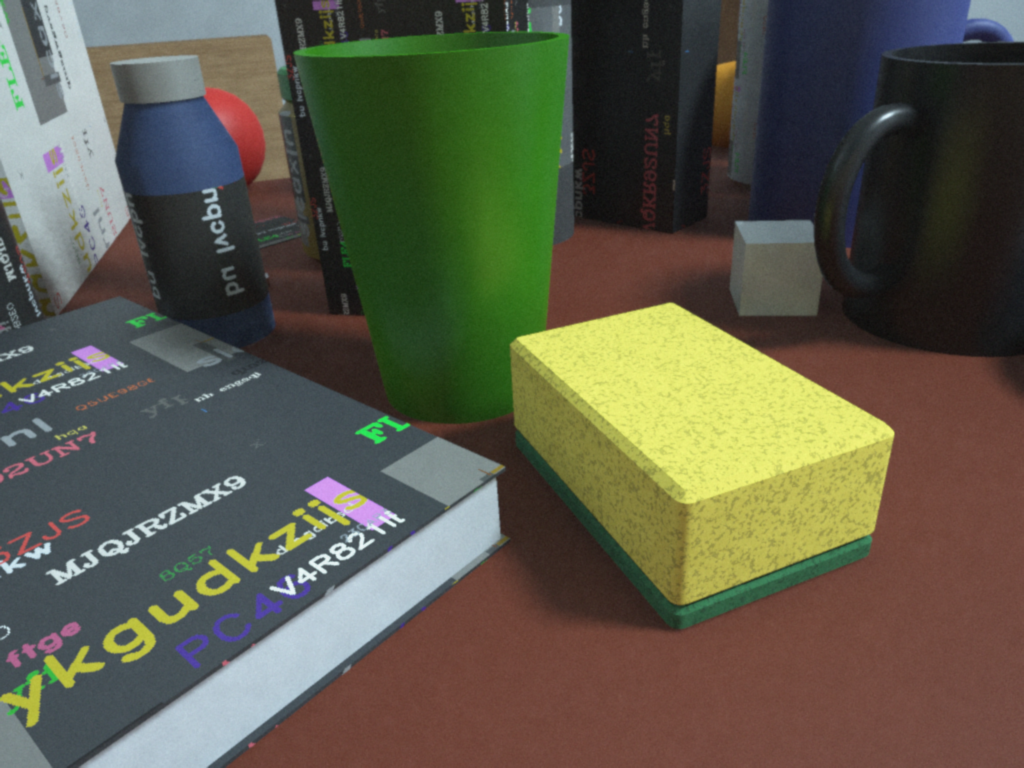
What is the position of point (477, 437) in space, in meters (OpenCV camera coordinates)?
(-0.011, 0.017, 0.242)

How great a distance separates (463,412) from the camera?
24.7 centimetres

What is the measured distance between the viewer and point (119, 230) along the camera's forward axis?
47.8cm

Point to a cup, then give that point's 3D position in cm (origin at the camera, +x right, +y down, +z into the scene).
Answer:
(444, 202), at (-1.8, -4.9, 20.8)

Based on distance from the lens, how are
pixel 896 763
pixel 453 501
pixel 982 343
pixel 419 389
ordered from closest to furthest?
pixel 896 763 < pixel 453 501 < pixel 419 389 < pixel 982 343

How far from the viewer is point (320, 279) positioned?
0.382 meters

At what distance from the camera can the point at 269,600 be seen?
14.9cm

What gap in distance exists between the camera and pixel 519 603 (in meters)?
0.176

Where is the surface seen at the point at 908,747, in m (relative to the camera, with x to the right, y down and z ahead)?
(0.072, 0.066, 0.139)

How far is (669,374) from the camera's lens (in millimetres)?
194

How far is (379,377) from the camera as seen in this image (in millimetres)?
283

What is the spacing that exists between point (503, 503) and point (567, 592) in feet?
0.127

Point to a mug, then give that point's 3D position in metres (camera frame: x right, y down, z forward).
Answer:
(933, 202), at (0.142, -0.061, 0.258)

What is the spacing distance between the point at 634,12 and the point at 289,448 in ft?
0.979

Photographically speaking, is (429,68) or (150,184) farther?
(150,184)

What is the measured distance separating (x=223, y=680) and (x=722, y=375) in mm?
130

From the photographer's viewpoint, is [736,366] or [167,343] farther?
[167,343]

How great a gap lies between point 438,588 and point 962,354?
20.9cm

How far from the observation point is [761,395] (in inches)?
7.17
